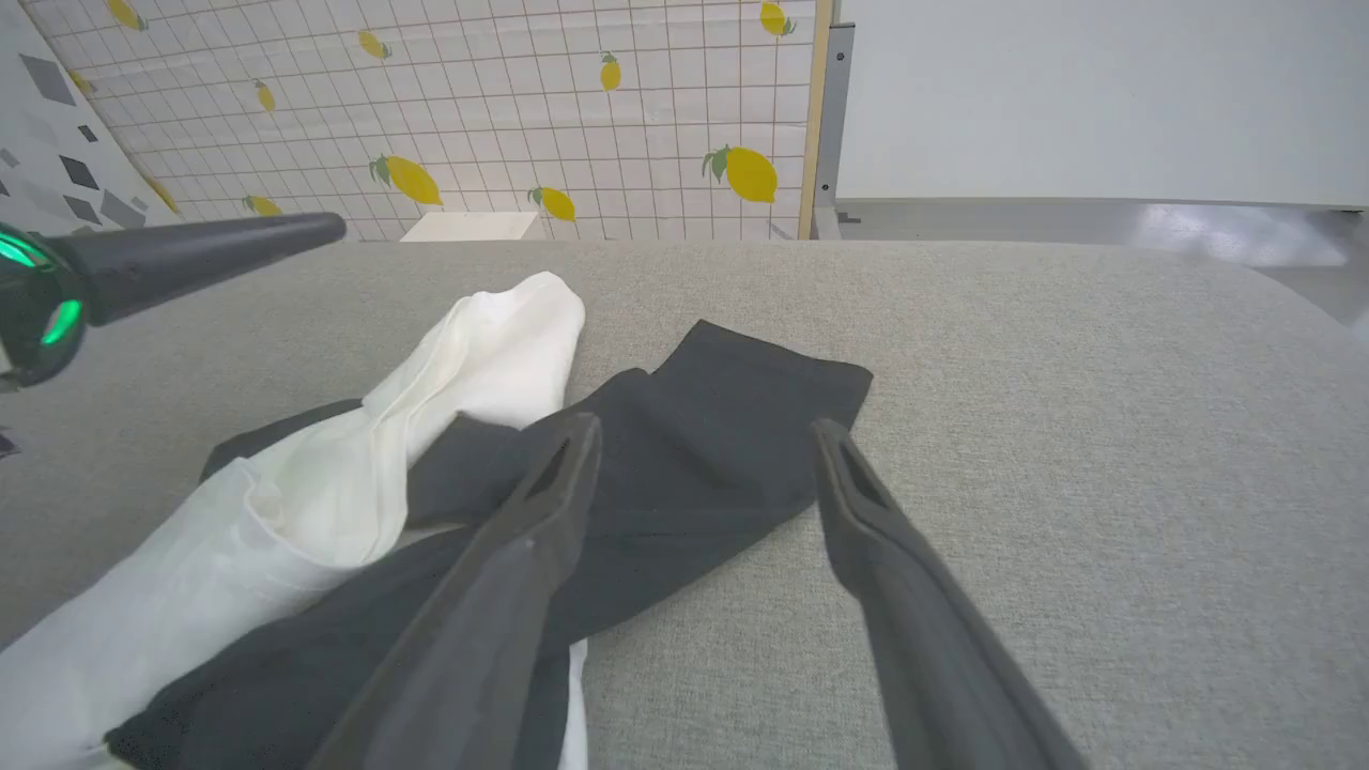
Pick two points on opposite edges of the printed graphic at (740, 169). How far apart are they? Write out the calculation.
Real size: about 11.0 cm
Edge pixels: (712, 152), (775, 191)
Size in the image = sqrt((775 - 712)^2 + (191 - 152)^2) = 74 px
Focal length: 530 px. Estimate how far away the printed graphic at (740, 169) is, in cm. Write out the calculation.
Depth = focal length * real size / size in the image = 530 * 11.0 / 74 = 78.8 cm
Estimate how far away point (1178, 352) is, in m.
0.276
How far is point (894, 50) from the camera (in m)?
0.788
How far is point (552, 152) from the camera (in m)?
0.805
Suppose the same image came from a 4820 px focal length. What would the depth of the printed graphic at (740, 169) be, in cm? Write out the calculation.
Depth = focal length * real size / size in the image = 4820 * 11.0 / 74 = 716.5 cm
